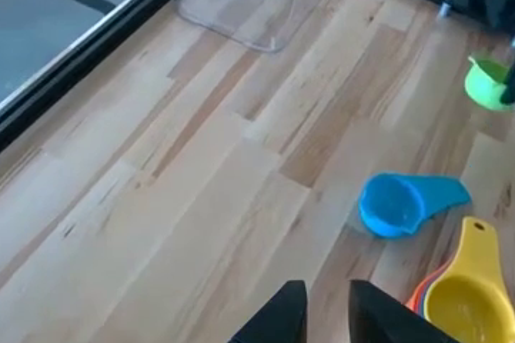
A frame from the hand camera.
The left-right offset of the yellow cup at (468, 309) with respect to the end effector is 13 centimetres to the right.
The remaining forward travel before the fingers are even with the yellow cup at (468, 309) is 23 centimetres.
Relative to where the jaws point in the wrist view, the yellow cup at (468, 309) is 14 centimetres down.
